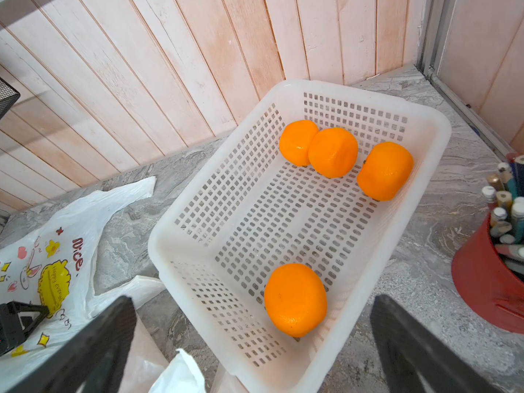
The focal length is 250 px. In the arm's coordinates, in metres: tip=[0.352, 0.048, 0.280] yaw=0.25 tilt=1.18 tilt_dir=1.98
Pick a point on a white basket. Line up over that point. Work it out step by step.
White basket: at (443, 131)
Where the gripper would land: (323, 352)
Gap right in the picture ≈ 0.169 m
Gap up in the picture ≈ 0.188 m
Picture right, in the arm's axes = (cos(yaw), sin(yaw)) = (cos(0.25), sin(0.25)) = (0.969, 0.247)
Picture up, in the arm's axes = (-sin(yaw), cos(yaw)) = (-0.247, 0.969)
Move = gap right × picture right + gap up × picture up = 0.169 × (0.969, 0.247) + 0.188 × (-0.247, 0.969) = (0.117, 0.224) m
New position = tip + move = (0.352, 0.048) + (0.117, 0.224) = (0.469, 0.272) m
Length of the move = √(0.117² + 0.224²) = 0.253 m
Lined up before moving (within 0.02 m)? 0.253 ≥ 0.02, so no
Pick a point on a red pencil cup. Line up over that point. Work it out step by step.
Red pencil cup: at (508, 284)
Where the gripper would land: (323, 352)
Gap right in the picture ≈ 0.152 m
Gap up in the picture ≈ 0.038 m
Picture right, in the arm's axes = (cos(yaw), sin(yaw)) = (cos(0.25), sin(0.25)) = (0.969, 0.247)
Picture up, in the arm's axes = (-sin(yaw), cos(yaw)) = (-0.247, 0.969)
Move = gap right × picture right + gap up × picture up = 0.152 × (0.969, 0.247) + 0.038 × (-0.247, 0.969) = (0.138, 0.074) m
New position = tip + move = (0.352, 0.048) + (0.138, 0.074) = (0.490, 0.122) m
Length of the move = √(0.138² + 0.074²) = 0.157 m
Lined up before moving (within 0.02 m)? 0.157 ≥ 0.02, so no
